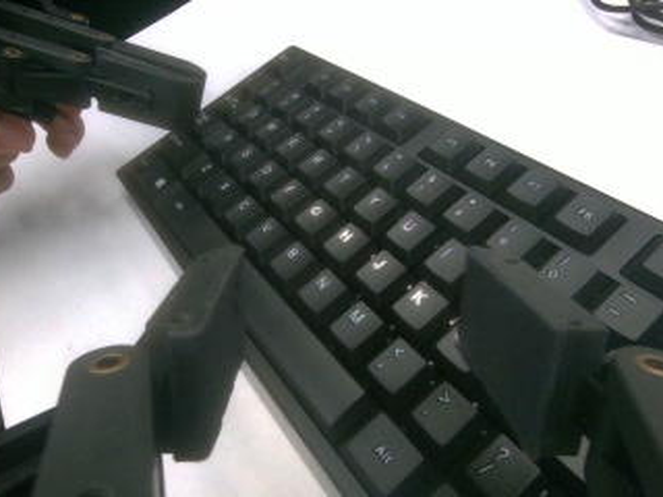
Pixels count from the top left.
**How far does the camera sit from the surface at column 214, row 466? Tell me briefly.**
Its depth is about 151 millimetres.

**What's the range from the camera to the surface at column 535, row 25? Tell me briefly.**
Approximately 255 millimetres.

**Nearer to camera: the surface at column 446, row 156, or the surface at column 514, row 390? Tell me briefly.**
The surface at column 514, row 390 is closest.

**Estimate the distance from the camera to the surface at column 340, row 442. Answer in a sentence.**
The camera is 130 millimetres from the surface at column 340, row 442.

